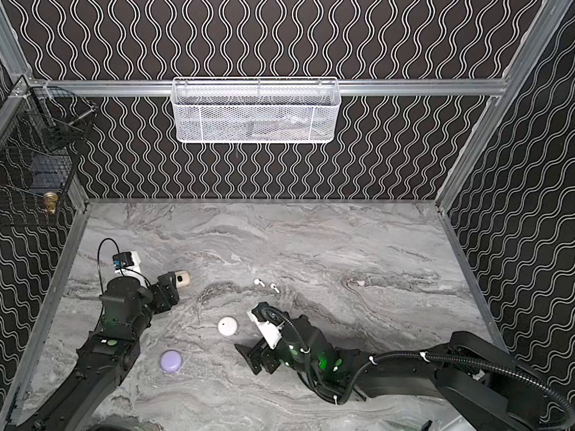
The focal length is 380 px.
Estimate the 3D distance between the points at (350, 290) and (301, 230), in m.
0.245
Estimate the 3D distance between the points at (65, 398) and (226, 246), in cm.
67.2
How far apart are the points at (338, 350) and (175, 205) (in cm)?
72.4
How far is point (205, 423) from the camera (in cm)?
81.9
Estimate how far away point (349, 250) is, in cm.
111.0
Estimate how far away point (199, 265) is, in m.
1.071
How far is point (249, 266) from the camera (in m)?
1.071
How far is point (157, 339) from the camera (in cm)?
93.6
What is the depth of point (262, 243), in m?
1.125
